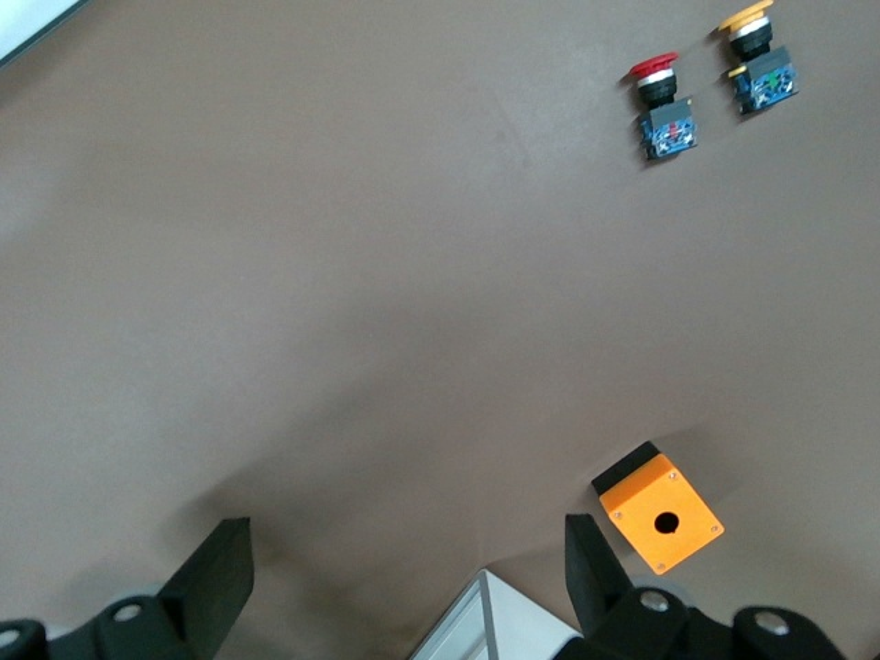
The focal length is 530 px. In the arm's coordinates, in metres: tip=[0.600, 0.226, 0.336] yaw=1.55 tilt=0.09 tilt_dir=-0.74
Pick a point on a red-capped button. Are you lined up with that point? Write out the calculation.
Red-capped button: pixel (662, 62)
Where the gripper would land: (449, 330)
Gap right in the image ≈ 0.173 m
Gap up in the image ≈ 0.222 m
Image right, in the arm's axes = (cos(yaw), sin(yaw)) = (cos(1.55), sin(1.55)) = (0.021, 1.000)
Image up, in the arm's axes = (-sin(yaw), cos(yaw)) = (-1.000, 0.021)
Move = gap right · image right + gap up · image up = 0.173 · (0.021, 1.000) + 0.222 · (-1.000, 0.021) = (-0.218, 0.178) m
Target = tip + move = (0.600, 0.226) + (-0.218, 0.178) = (0.382, 0.404) m
Length of the move = √((-0.218)² + 0.178²) = 0.281 m
Lined up (within 0.02 m)? 0.281 ≥ 0.02, so no
